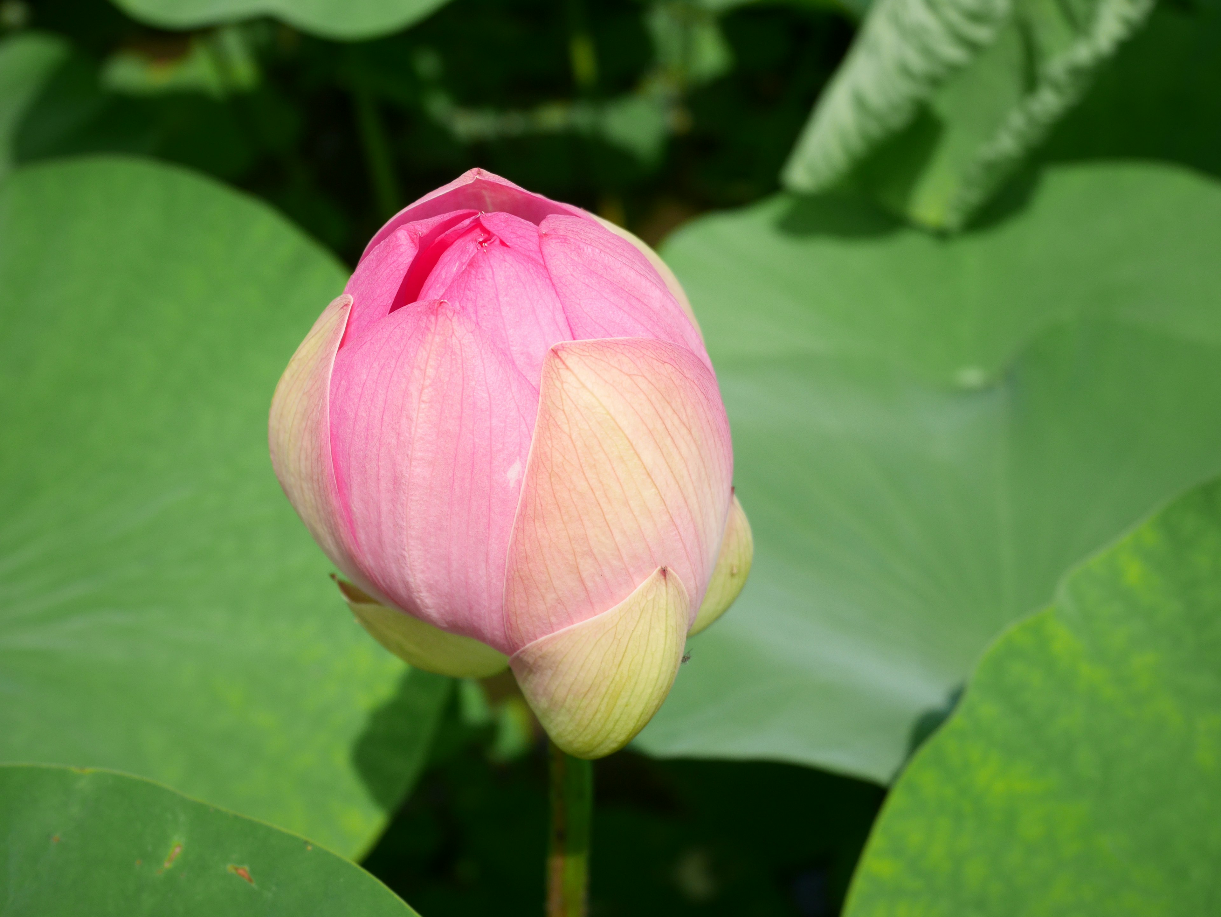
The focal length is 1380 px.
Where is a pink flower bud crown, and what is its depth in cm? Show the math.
Position in the image: (519, 457)
Edges: (417, 203), (631, 735)
Span in pixels = √((631 - 417)² + (735 - 203)²) = 573 px
Actual span ≈ 10.5 cm
Distance from the camera = focal length × actual span / span in pixels = 1380 × 10.5 / 573 = 25.3 cm
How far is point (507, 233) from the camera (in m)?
0.26
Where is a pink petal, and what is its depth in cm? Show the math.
Position in the image: (431, 463)
Edges: (414, 304), (451, 631)
Span in pixels = √((451 - 414)² + (631 - 304)²) = 329 px
Actual span ≈ 5.9 cm
Distance from the camera = focal length × actual span / span in pixels = 1380 × 5.9 / 329 = 24.7 cm
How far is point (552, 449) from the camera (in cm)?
24.3
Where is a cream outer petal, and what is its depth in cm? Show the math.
Position in the image: (617, 482)
Edges: (517, 649), (673, 346)
Span in pixels = √((673 - 517)² + (649 - 346)²) = 341 px
Actual span ≈ 6.1 cm
Distance from the camera = focal length × actual span / span in pixels = 1380 × 6.1 / 341 = 24.7 cm
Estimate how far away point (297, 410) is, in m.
0.26
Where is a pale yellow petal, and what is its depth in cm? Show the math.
Position in the image: (312, 435)
Edges: (324, 310), (343, 572)
Span in pixels = √((343 - 324)² + (572 - 310)²) = 263 px
Actual span ≈ 5.0 cm
Distance from the camera = focal length × actual span / span in pixels = 1380 × 5.0 / 263 = 26.2 cm
